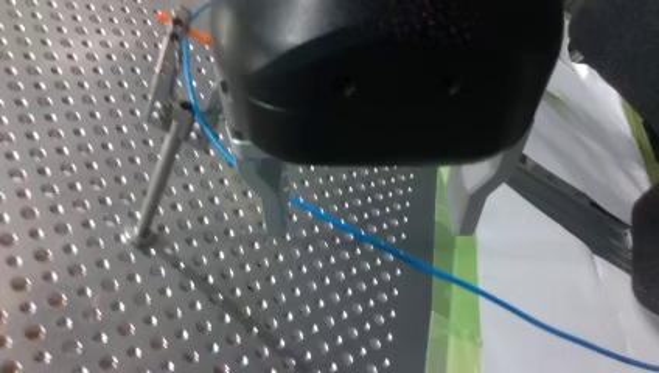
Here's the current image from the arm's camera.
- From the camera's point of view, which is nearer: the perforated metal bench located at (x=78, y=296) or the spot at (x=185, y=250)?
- The perforated metal bench located at (x=78, y=296)
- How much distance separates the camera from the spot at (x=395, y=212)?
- ~43.5 cm
